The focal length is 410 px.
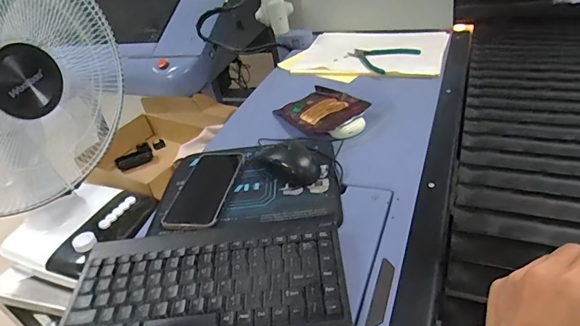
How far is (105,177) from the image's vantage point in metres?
1.01

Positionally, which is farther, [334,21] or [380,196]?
[334,21]

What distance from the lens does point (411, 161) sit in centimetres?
58.3

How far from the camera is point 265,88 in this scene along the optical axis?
0.84 m

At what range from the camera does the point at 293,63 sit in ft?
2.94

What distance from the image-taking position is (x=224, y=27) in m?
1.50

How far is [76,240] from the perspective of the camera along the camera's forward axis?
2.811 ft

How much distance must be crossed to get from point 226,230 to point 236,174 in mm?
122

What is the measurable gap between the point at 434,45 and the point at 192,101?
2.926 ft

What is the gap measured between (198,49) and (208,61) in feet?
0.21

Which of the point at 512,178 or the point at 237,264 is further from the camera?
the point at 512,178

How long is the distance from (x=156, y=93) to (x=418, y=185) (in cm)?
126.1

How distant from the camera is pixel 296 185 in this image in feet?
1.85

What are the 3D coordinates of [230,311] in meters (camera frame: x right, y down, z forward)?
(-0.059, 0.145, 0.398)

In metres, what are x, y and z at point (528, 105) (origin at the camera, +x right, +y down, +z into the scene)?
(0.386, -0.094, 0.659)

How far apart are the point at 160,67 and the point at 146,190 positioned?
650 mm

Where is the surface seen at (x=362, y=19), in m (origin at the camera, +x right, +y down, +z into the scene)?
(0.181, -0.359, 1.014)

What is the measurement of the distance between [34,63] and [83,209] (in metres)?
0.39

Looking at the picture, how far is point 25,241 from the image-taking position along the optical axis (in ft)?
2.98

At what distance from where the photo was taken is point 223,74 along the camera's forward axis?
262.2cm

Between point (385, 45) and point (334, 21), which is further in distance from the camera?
point (334, 21)

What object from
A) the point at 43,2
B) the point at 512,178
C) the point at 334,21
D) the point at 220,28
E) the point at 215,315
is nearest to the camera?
the point at 215,315

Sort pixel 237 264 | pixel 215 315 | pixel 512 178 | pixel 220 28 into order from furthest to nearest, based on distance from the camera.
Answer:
pixel 220 28 > pixel 512 178 > pixel 237 264 > pixel 215 315
